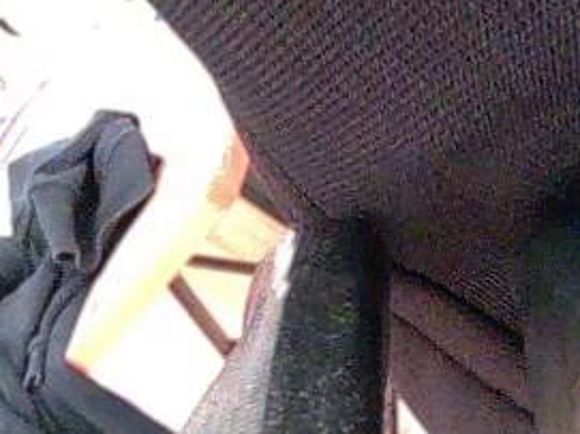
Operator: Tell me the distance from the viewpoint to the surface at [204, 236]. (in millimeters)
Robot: 565 millimeters
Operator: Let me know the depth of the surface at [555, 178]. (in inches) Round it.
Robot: 3 inches
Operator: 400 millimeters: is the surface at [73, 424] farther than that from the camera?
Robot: yes
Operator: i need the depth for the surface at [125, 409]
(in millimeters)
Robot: 650 millimeters
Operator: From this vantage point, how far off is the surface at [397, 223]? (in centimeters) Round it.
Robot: 10 centimeters
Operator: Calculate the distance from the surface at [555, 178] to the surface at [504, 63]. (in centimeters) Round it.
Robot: 2 centimeters
